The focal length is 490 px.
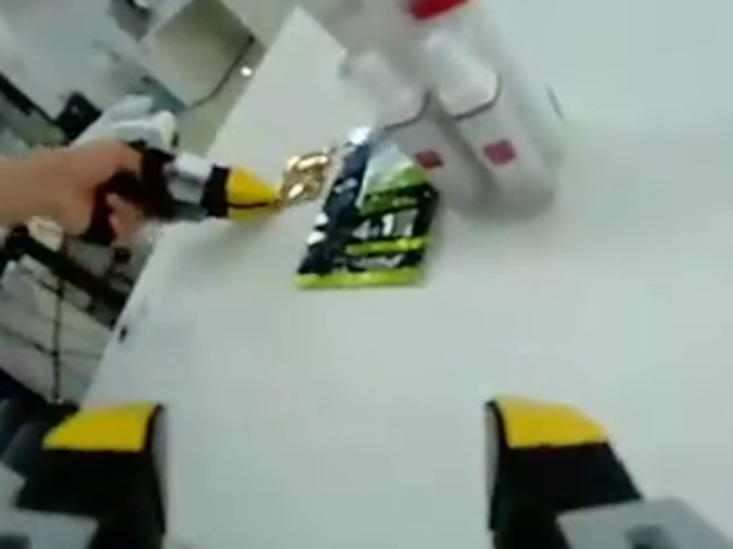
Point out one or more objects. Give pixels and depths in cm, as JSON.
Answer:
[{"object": "green-black packet", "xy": [373, 226], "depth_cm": 34.0}]

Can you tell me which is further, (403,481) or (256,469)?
(256,469)

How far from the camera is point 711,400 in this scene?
6.16 inches

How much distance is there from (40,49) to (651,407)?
4.850 meters

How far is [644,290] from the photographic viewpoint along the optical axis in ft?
0.657

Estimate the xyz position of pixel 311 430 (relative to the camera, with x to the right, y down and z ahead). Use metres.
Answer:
(-0.032, 0.096, 0.283)

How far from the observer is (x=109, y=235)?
1.238 feet

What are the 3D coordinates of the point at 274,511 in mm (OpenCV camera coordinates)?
(-52, 146, 264)

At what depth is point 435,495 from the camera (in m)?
0.216

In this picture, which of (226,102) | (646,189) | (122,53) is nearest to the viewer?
(646,189)

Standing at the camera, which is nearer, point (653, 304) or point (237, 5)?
point (653, 304)

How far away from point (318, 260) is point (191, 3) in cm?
367.0

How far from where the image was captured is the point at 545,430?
9.0 cm

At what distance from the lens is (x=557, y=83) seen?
29.7 centimetres

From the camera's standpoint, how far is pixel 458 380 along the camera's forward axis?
24.2 centimetres

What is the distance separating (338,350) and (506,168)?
15.1 cm

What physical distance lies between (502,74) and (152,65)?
3.740 m

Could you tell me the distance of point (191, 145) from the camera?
305.3 centimetres
